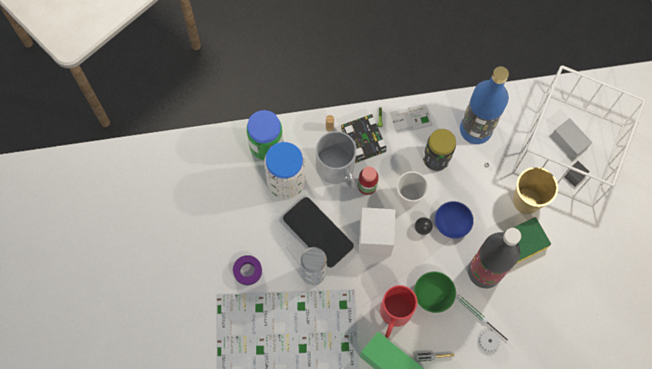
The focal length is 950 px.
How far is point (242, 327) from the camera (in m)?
2.017
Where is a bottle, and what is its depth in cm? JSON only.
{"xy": [485, 108], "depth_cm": 197.1}
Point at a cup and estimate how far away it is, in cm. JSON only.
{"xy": [534, 190], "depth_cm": 211.2}
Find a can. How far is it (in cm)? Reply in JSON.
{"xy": [313, 266], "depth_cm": 192.3}
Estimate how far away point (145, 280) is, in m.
2.047
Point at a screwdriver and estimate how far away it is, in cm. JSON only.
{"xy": [430, 356], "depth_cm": 198.8}
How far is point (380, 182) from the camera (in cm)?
212.2
